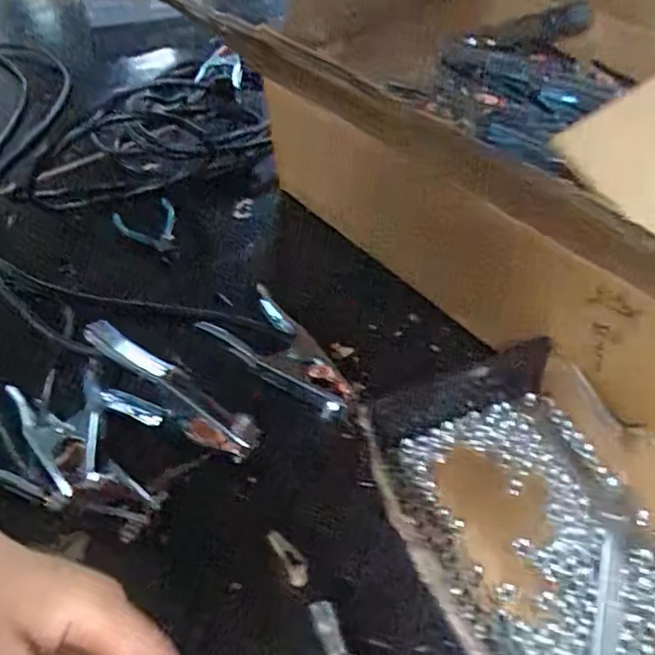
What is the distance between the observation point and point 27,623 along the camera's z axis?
0.872 feet

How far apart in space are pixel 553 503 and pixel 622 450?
0.065 m

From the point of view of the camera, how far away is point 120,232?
73.5cm

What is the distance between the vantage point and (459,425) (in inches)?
19.42

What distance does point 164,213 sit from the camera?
2.449 feet

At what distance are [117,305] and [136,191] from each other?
22.8 centimetres

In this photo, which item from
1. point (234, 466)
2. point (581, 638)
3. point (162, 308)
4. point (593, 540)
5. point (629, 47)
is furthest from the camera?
point (629, 47)

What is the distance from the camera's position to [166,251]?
699 mm

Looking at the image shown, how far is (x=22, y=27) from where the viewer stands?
1.128 m

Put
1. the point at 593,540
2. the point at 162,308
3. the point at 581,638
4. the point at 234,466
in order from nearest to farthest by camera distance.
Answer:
the point at 581,638
the point at 593,540
the point at 234,466
the point at 162,308

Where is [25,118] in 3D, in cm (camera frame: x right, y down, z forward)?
(-53.8, -37.2, 106.7)

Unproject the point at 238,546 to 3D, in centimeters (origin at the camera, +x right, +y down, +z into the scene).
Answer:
(-6.6, 16.3, 44.7)

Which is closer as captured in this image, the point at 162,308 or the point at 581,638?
the point at 581,638

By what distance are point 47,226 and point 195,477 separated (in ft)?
1.388

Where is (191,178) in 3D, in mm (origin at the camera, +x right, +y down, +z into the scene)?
(-179, -196, 786)

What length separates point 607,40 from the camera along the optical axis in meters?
0.660

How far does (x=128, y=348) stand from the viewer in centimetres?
50.7

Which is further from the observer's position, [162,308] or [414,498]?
[162,308]

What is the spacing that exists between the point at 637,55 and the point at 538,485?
0.547 m

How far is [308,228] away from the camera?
0.689 metres

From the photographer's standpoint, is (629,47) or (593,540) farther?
(629,47)

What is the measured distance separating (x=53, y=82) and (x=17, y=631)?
1.069m

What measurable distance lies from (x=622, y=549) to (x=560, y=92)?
46.9 centimetres
